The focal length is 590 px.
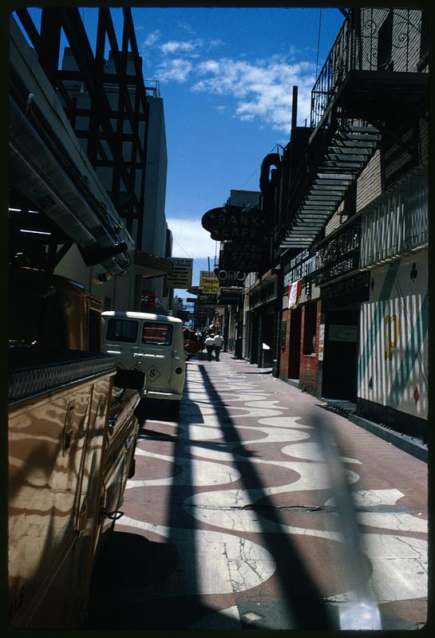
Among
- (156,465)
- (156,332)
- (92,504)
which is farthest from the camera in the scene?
(156,332)

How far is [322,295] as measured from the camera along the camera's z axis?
51.8 ft

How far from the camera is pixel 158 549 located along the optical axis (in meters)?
4.34

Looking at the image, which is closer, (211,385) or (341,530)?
(341,530)

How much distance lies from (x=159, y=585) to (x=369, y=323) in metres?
8.61

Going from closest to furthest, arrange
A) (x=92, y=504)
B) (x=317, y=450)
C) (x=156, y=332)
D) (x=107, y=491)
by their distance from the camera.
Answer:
(x=92, y=504), (x=107, y=491), (x=317, y=450), (x=156, y=332)

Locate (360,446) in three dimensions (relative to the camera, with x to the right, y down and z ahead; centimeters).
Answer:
(221, 198, 908)

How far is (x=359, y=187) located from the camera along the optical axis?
1321 cm

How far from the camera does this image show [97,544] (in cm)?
333

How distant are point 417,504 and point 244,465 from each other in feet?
7.43

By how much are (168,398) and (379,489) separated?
563cm

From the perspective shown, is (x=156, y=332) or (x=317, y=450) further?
(x=156, y=332)

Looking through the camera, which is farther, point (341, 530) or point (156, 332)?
point (156, 332)

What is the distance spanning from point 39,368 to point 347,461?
6.94 metres

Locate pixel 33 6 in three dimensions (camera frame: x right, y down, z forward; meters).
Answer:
(-0.64, -1.09, 2.05)

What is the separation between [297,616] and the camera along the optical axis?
3338 millimetres

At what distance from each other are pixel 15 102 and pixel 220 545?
3460mm

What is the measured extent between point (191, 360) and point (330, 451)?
32.2 m

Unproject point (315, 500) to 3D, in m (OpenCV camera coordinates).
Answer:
(0.99, 1.82, 5.90)

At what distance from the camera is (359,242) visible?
11.7 m

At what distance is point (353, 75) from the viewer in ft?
30.5

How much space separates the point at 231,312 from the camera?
2240 inches

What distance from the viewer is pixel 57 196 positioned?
127 inches
